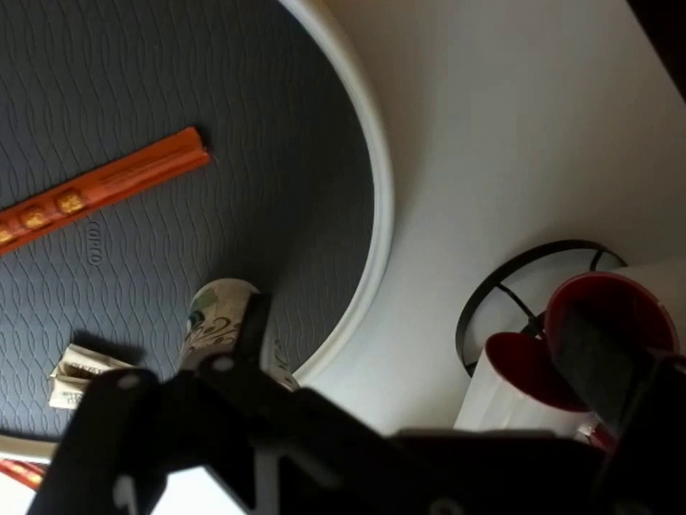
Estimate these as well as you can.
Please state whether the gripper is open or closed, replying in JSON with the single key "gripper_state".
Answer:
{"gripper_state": "open"}
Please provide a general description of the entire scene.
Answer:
A round tray with a dark, textured surface and a pale rim rests on a white surface, carrying an orange stick-shaped packet, a patterned cup and small beige packets. To the right, two white mugs with red interiors stand by a round black wire frame. Dark parts of a gripper extend across the lower portion of the view.
If I'm looking through this camera, how far away is the point at (x=162, y=486)? Measure in mm. Leave out the unit.
Answer:
116
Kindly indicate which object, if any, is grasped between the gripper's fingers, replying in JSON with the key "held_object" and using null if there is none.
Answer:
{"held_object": null}
Now determine: the cup at pixel (x=214, y=321) or the point at (x=407, y=277), which is farther from the camera?
Answer:
point at (x=407, y=277)
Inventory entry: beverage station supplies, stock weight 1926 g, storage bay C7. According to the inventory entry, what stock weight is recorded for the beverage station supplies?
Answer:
The recorded stock weight is 1926 g.
